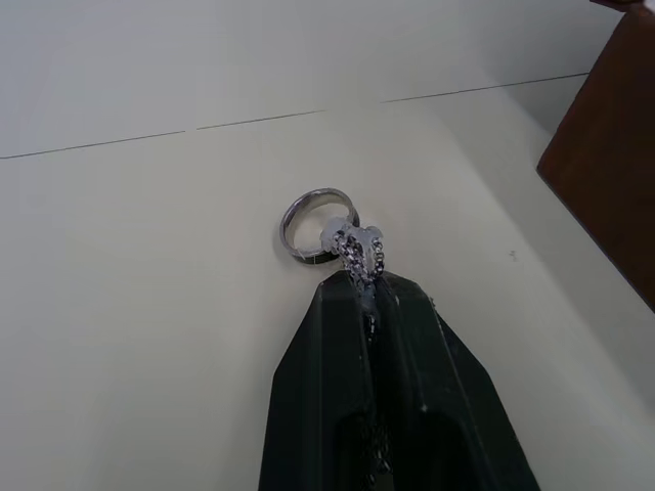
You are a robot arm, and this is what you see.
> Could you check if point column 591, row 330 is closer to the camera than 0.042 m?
No.
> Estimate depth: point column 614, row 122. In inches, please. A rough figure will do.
Around 4 in.
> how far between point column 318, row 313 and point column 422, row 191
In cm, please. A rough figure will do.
Around 8 cm.
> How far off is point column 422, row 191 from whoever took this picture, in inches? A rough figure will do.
Around 5 in.
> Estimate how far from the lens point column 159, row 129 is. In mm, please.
Around 160 mm.
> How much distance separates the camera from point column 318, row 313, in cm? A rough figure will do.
Around 7 cm.
